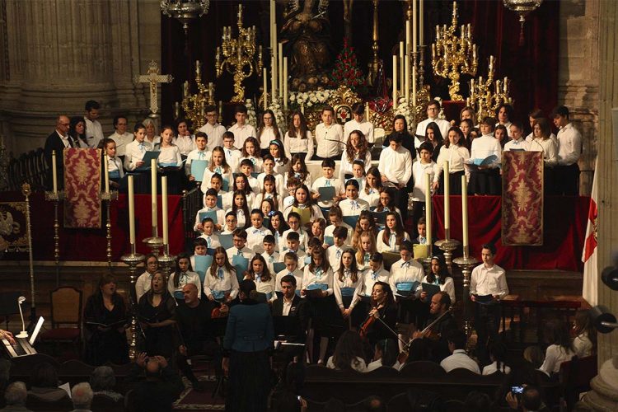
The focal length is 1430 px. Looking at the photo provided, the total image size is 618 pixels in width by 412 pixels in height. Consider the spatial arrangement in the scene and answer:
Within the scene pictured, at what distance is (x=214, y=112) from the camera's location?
19297mm

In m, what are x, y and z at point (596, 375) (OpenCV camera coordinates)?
(2.34, 1.38, 11.61)

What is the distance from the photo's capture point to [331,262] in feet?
51.3

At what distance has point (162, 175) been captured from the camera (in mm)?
17906

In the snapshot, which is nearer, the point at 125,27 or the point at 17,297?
the point at 17,297

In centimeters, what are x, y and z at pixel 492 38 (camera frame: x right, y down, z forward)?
(289, -265, 2252)

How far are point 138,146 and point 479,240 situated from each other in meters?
4.48

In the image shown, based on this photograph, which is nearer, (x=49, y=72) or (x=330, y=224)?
(x=330, y=224)

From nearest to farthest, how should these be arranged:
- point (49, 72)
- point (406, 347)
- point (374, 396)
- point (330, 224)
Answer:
point (374, 396) → point (406, 347) → point (330, 224) → point (49, 72)

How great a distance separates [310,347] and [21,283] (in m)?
4.58

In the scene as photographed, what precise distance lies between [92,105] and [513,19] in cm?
719

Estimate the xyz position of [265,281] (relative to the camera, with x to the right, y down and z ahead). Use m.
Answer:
(-0.46, 0.81, 15.27)

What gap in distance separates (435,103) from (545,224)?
2737 millimetres

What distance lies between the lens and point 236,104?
22000 mm

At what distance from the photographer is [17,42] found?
20.8 metres

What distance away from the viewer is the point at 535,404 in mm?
10375

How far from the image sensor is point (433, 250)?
1662 centimetres

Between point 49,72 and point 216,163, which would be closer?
point 216,163

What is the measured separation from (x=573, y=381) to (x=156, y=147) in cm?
774

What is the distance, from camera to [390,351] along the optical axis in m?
12.9

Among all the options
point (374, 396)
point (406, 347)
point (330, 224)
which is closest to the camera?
point (374, 396)

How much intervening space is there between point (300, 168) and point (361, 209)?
107 centimetres

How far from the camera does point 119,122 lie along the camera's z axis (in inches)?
729
